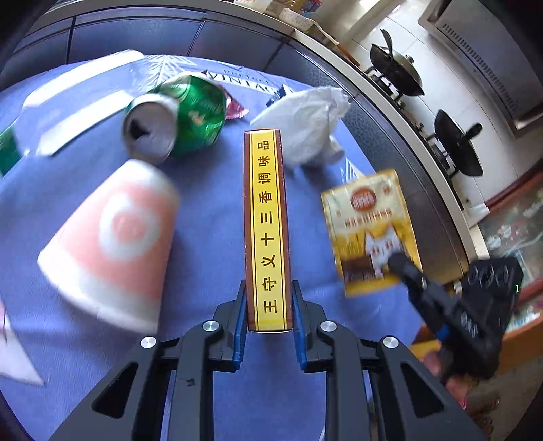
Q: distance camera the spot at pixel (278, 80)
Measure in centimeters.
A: 36.8 centimeters
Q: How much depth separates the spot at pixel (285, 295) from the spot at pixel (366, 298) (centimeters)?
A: 13.3 centimeters
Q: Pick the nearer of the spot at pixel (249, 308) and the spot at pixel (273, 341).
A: The spot at pixel (249, 308)
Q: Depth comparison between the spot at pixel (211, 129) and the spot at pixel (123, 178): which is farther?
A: The spot at pixel (211, 129)
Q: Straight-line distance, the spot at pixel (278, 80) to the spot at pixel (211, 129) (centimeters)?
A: 32.2 centimeters
